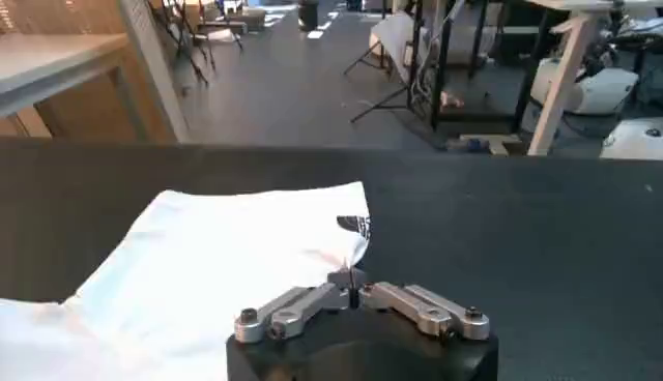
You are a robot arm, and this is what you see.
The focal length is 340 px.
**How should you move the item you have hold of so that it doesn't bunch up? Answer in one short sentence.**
Keep a gentle grip near the edge and move it slowly so it stays flat.

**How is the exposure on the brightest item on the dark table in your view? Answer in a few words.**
Overexposed, with washed-out detail

**Are the camera and point (392, 23) more than 7 m apart? True or false?**
False.

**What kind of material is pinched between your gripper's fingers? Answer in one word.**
Fabric

**depth of point (496, 31)
Roughly is fine. Reply in plain English.**
About 3.3 m from the camera.

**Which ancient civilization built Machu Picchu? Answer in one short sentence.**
Machu Picchu was built by the Inca in the 15th century.

